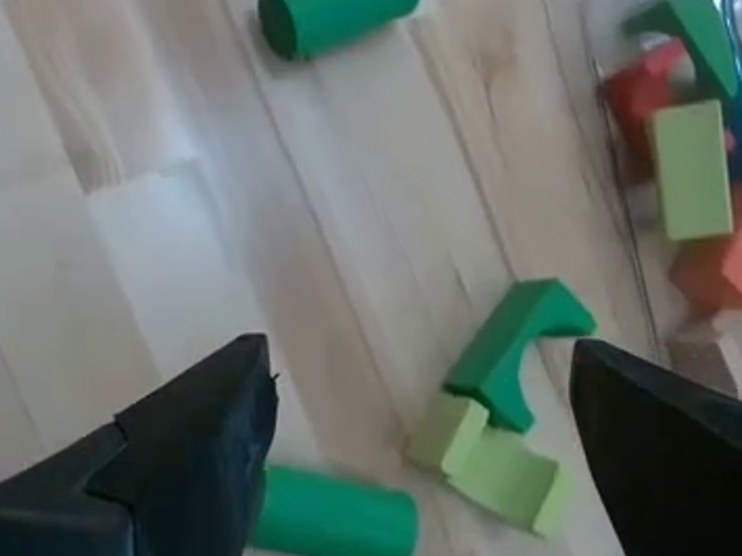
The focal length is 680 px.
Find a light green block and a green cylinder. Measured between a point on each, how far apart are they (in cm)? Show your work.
Light green block: at (694, 199), depth ≈ 31.1 cm
Green cylinder: at (327, 5), depth ≈ 25.6 cm
Gap in the image plane ≈ 18.0 cm
Depth gap = 31.1 − 25.6 = 5.5 cm
Total distance = √(gap in the image plane² + depth gap²) = √(18.0² + 5.5²) = 18.8 cm
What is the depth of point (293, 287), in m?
0.266
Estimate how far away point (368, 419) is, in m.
0.272
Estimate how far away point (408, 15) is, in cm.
30.2
